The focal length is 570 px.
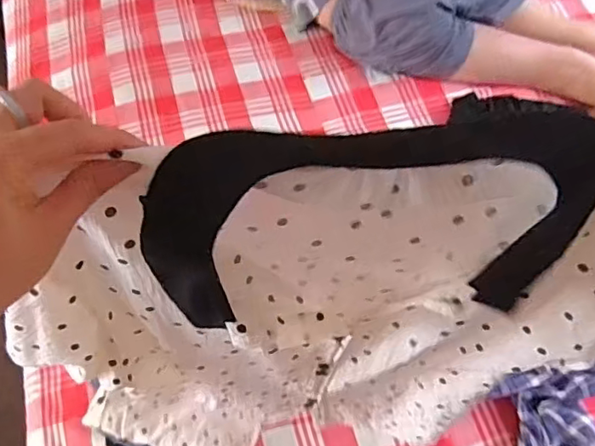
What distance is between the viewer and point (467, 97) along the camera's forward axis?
1.256m

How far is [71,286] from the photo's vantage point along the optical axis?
0.379 m

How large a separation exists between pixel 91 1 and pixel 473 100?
93.0cm

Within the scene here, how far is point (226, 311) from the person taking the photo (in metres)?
0.381

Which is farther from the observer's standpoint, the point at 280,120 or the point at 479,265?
the point at 280,120

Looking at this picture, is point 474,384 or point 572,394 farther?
point 572,394

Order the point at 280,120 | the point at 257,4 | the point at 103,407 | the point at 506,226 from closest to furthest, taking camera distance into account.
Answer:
the point at 506,226 → the point at 103,407 → the point at 280,120 → the point at 257,4

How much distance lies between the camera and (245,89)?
1248 millimetres

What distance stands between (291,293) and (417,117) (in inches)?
34.76

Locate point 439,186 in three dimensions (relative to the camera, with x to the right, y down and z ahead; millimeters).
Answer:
(77, -20, 327)

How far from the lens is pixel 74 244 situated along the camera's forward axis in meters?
0.363

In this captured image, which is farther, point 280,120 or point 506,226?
point 280,120

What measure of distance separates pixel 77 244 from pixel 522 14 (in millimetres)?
1205

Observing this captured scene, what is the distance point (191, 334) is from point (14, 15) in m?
1.282

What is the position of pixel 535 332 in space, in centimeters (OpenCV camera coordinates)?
(18.6, 8.7, 47.6)

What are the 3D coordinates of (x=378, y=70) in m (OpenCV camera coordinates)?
(0.173, -0.340, 1.294)

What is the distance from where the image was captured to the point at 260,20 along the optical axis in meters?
1.352

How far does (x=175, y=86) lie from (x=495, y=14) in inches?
27.57

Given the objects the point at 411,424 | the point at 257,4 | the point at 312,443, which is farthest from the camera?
the point at 257,4

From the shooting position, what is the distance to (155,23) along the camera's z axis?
132.9cm

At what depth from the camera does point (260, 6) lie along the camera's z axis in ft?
4.496

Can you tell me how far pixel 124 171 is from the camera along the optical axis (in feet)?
0.930

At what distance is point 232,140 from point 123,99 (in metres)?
1.015
